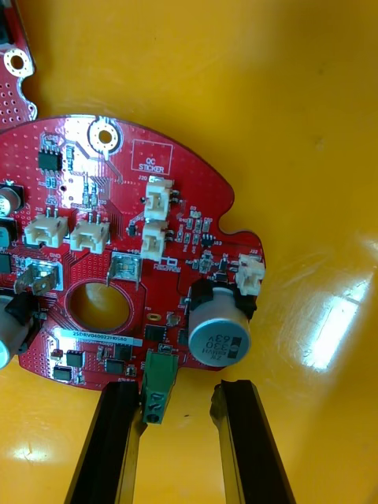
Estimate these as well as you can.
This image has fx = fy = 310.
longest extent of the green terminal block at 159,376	2.1 cm
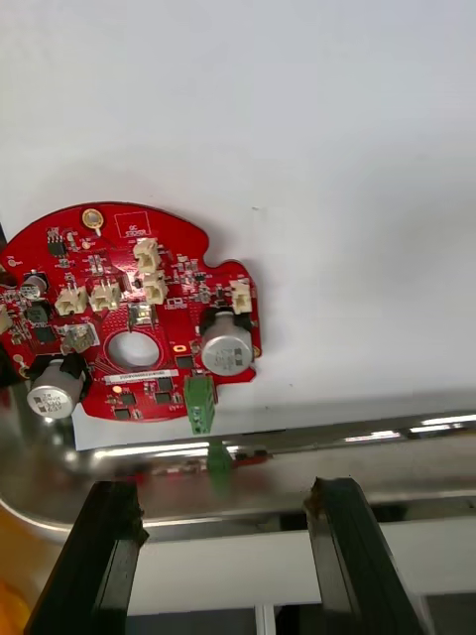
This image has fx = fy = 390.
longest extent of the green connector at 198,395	2.1 cm
